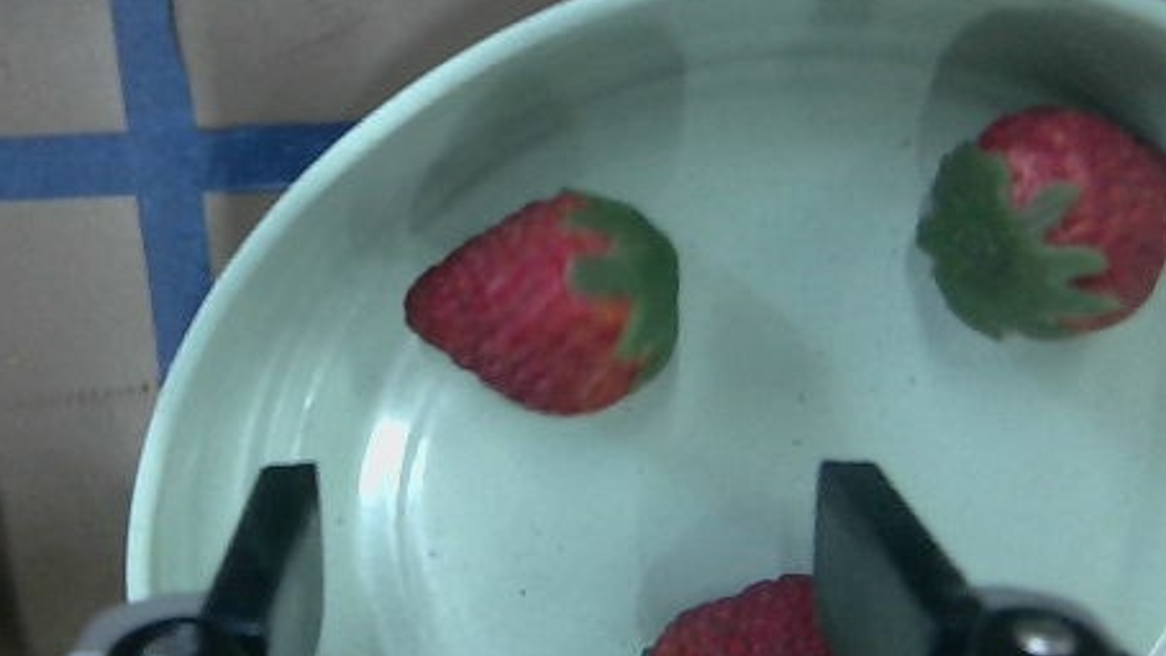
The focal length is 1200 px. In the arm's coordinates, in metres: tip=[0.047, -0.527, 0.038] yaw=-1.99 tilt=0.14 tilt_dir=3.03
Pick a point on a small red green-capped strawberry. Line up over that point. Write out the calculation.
Small red green-capped strawberry: pixel (557, 303)
Going straight down, the gripper lands at: (553, 409)
Offset right in the image ≈ 0.000 m
Offset up in the image ≈ 0.025 m
Image right, in the arm's axes = (cos(yaw), sin(yaw)) = (cos(-1.99), sin(-1.99)) = (-0.407, -0.913)
Image up, in the arm's axes = (-sin(yaw), cos(yaw)) = (0.913, -0.407)
Move = offset right * image right + offset up * image up = 0.000 * (-0.407, -0.913) + 0.025 * (0.913, -0.407) = (0.023, -0.010) m
Target = tip + move = (0.047, -0.527) + (0.023, -0.010) = (0.070, -0.537) m
Distance to move = sqrt(0.023^2 + (-0.010)^2) = 0.025 m
Already lined up (within 0.02 m)? 0.025 >= 0.02, so no
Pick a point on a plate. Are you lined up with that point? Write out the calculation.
Plate: pixel (775, 98)
Going straight down, the gripper lands at: (553, 409)
Offset right in the image ≈ 0.032 m
Offset up in the image ≈ 0.049 m
Image right, in the arm's axes = (cos(yaw), sin(yaw)) = (cos(-1.99), sin(-1.99)) = (-0.407, -0.913)
Image up, in the arm's axes = (-sin(yaw), cos(yaw)) = (0.913, -0.407)
Move = offset right * image right + offset up * image up = 0.032 * (-0.407, -0.913) + 0.049 * (0.913, -0.407) = (0.032, -0.049) m
Target = tip + move = (0.047, -0.527) + (0.032, -0.049) = (0.079, -0.576) m
Distance to move = sqrt(0.032^2 + (-0.049)^2) = 0.059 m
Lined up (within 0.02 m)? 0.059 >= 0.02, so no
